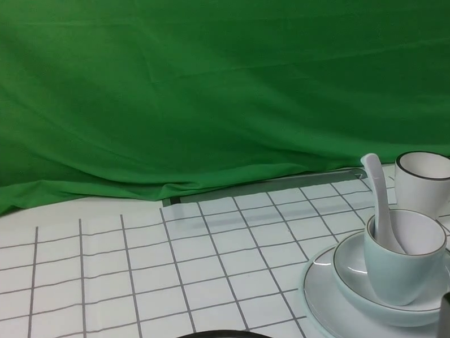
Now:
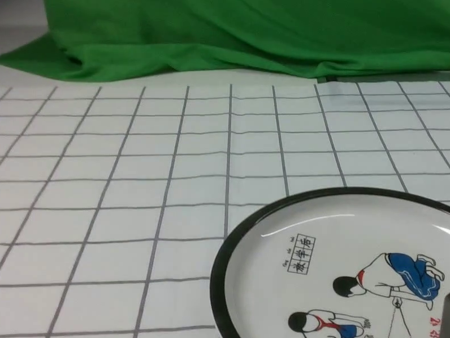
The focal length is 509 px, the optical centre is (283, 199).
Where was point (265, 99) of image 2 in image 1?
[115, 232]
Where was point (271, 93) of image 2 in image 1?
[119, 224]
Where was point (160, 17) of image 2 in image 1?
[1, 160]
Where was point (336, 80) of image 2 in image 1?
[179, 202]
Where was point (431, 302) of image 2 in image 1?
out of view
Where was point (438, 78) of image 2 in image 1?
[266, 189]
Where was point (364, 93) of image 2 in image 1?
[205, 214]
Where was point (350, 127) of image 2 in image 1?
[194, 254]
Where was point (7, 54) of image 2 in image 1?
out of view
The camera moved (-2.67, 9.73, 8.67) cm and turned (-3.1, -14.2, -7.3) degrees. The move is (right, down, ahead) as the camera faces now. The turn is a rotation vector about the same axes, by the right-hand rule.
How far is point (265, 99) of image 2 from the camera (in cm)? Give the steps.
Match in image 1: (115, 232)
Lens distortion: small
Without the rotation = (115, 232) rotated by (3.1, 14.2, 7.3) degrees = (246, 191)
Parallax in y = 191 − 99 = 92 px
Pixels from centre = 191 − 199 = -8 px
Depth = (focal length × move down − pixels from centre × move ahead) / parallax = (509 × 9.73 − (-8) × 8.67) / 92 = (4952.57 − (-69.36)) / 92 = 5021.93 / 92 = 54.6 cm
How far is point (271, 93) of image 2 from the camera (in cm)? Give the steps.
Match in image 1: (119, 224)
Lens distortion: small
Without the rotation = (119, 224) rotated by (3.1, 14.2, 7.3) degrees = (250, 184)
Parallax in y = 184 − 93 = 91 px
Pixels from centre = 184 − 199 = -15 px
Depth = (focal length × move down − pixels from centre × move ahead) / parallax = (509 × 9.73 − (-15) × 8.67) / 91 = (4952.57 − (-130.05)) / 91 = 5082.62 / 91 = 55.9 cm
